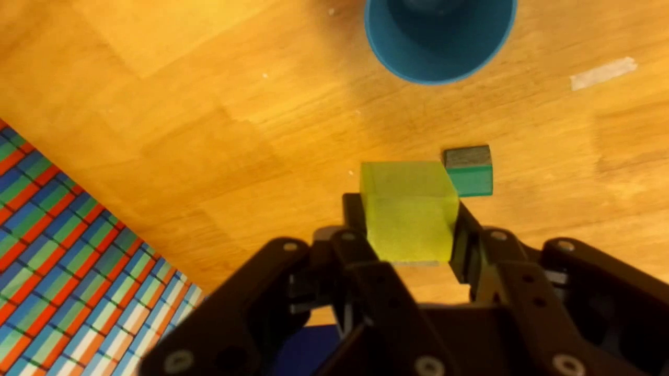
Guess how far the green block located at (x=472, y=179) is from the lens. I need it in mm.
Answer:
333 mm
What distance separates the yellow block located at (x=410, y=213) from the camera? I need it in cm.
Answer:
14.5 cm
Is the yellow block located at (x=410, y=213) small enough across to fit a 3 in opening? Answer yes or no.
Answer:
yes
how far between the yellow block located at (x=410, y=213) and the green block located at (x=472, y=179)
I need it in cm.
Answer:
21.0 cm
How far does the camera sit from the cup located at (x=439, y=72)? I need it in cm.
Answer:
22.6 cm
